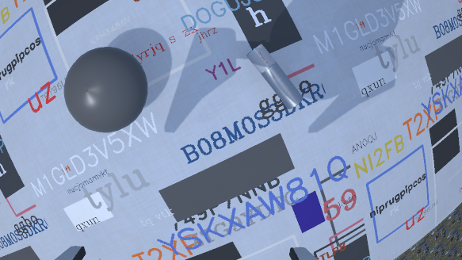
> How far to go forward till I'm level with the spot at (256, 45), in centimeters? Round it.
9
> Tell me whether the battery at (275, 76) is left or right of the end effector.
right
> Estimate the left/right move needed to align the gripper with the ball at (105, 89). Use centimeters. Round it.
left 4
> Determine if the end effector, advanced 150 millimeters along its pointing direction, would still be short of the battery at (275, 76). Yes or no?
No.
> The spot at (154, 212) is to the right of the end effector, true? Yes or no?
No.
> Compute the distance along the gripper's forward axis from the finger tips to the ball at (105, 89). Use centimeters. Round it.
4
